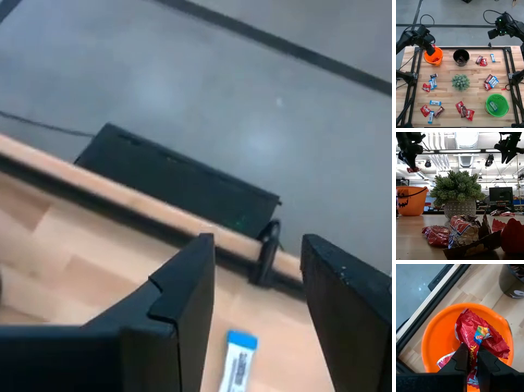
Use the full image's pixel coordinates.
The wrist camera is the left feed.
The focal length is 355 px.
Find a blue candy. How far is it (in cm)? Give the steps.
Location: (238, 363)
Edges: (224, 359), (251, 364)
Apparent size = sqrt((251 - 224)^2 + (364 - 359)^2) = 27 px
True size ≈ 2.9 cm
Distance = focal length * true size / apparent size = 355 * 2.9 / 27 = 38.1 cm
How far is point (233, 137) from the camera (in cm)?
140.3
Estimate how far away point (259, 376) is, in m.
0.378
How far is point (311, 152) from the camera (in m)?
1.409
